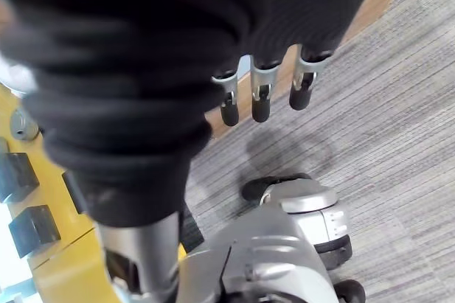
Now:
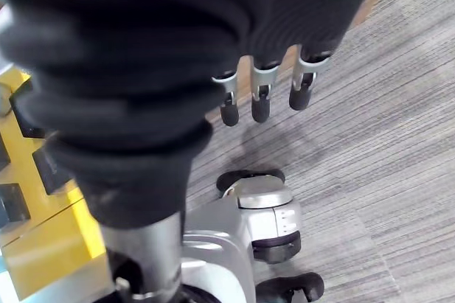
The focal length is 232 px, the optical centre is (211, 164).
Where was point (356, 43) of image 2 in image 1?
[376, 38]
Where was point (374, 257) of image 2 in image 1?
[417, 259]
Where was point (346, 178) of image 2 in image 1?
[379, 176]
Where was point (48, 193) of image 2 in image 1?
[79, 212]
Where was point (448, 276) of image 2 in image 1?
out of view
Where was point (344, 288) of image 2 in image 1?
[387, 294]
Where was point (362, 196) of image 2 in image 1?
[398, 195]
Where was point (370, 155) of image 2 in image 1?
[402, 152]
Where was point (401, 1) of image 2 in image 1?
out of view
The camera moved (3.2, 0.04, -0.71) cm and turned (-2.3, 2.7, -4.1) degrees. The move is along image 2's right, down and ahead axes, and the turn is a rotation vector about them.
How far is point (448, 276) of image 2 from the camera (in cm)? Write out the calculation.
In image 1: out of view, so can't triangulate
Depth ~ 51.3 cm
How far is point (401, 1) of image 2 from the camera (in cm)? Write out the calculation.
In image 1: out of view, so can't triangulate
Depth ~ 52.3 cm
